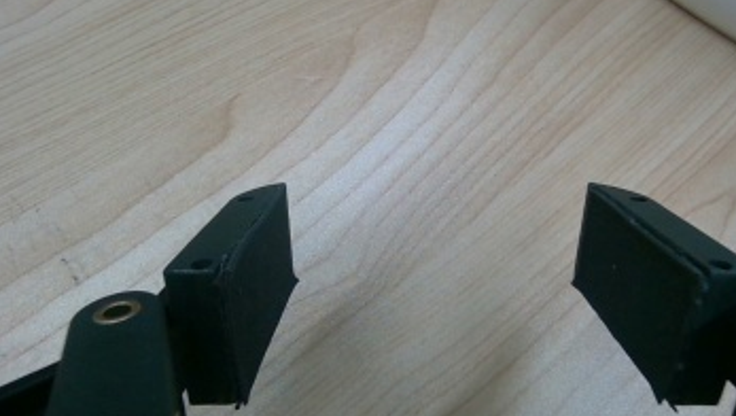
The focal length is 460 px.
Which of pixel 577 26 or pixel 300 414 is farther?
pixel 577 26

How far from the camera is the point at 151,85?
161 mm

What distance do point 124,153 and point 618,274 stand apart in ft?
0.461

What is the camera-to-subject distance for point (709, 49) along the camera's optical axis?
17.0 centimetres

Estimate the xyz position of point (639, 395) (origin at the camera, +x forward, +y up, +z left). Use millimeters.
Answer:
(110, -47, -68)

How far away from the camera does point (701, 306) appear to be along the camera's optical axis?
6.2cm

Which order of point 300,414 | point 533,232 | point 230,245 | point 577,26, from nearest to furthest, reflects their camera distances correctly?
point 230,245, point 300,414, point 533,232, point 577,26

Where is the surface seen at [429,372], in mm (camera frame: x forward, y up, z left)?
(113, -41, -15)

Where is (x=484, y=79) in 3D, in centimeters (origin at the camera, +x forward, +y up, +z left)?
(16.2, 4.6, -4.2)

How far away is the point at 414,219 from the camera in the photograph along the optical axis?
134 mm

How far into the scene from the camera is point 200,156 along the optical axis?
14.6 centimetres

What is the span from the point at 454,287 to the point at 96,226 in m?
0.102

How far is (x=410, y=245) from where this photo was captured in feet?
0.428

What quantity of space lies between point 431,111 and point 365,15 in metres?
0.053

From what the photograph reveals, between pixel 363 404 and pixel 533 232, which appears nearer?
pixel 363 404

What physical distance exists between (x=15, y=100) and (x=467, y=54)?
6.05 inches

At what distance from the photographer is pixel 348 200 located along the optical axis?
0.138m

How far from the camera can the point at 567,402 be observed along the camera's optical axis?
0.359ft

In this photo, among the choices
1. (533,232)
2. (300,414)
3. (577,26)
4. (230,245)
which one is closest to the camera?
(230,245)

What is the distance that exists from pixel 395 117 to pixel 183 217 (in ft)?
0.237

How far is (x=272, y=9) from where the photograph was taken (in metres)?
0.181

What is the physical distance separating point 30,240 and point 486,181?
131mm

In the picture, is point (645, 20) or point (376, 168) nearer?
point (376, 168)
